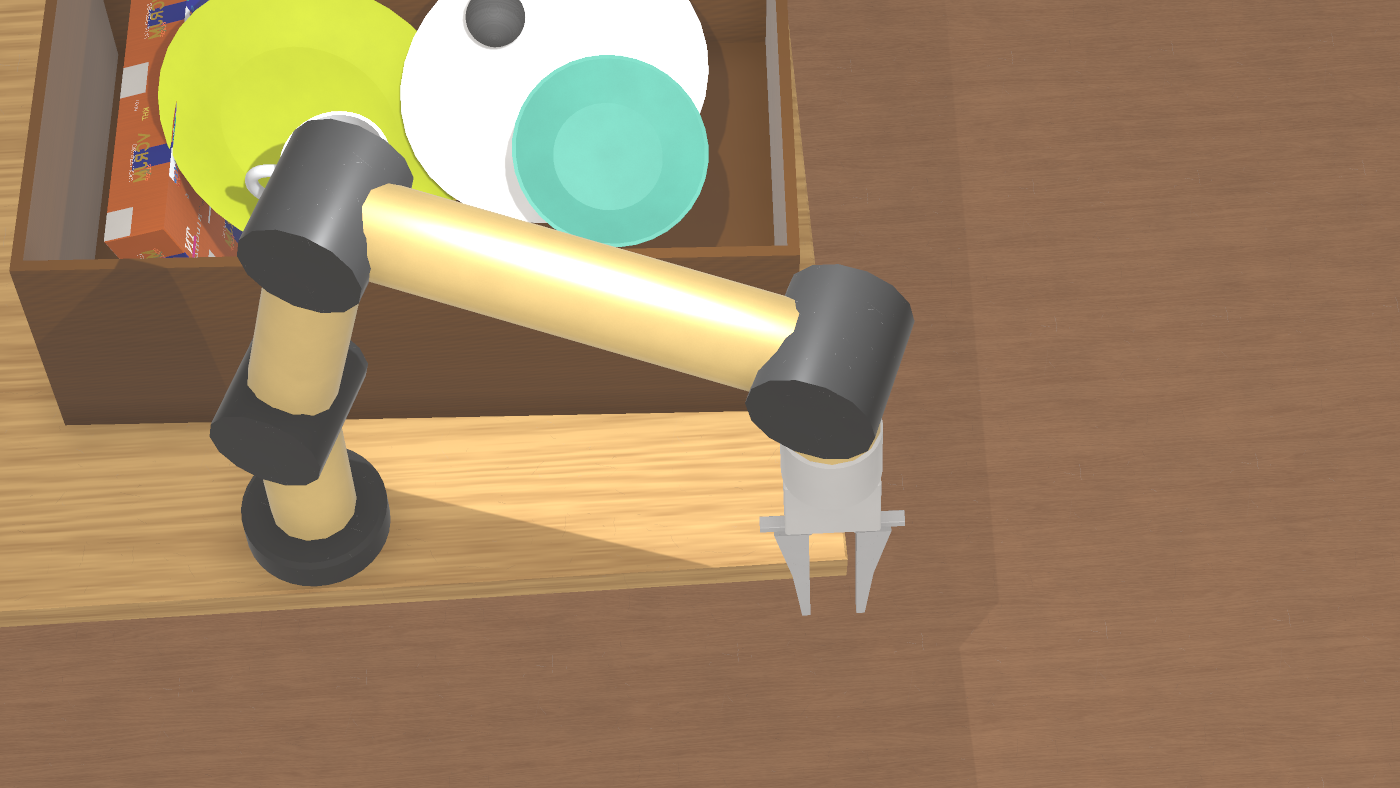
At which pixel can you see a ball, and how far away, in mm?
(495,21), 2308 mm

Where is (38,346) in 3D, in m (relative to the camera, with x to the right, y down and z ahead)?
(-0.522, -0.037, 2.228)

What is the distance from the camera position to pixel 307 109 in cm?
230.2

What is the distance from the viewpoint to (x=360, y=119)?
2.16 m

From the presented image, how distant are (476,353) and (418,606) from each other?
1.09 meters

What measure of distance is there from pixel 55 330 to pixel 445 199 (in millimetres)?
479

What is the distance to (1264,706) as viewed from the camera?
3215mm

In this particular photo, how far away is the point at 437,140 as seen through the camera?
231.7cm

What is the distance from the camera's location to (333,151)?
1.86m

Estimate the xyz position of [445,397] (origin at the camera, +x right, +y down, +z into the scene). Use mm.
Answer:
(-208, 3, 2304)

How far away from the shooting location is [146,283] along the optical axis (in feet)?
7.08

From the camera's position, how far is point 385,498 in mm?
2250

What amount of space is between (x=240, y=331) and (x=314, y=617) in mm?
1112

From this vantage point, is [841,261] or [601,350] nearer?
[601,350]

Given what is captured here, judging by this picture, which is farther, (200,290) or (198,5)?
(198,5)

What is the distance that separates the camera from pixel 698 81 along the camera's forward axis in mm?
2292

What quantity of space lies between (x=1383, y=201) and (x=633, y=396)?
1.61m

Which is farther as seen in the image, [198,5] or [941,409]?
[941,409]
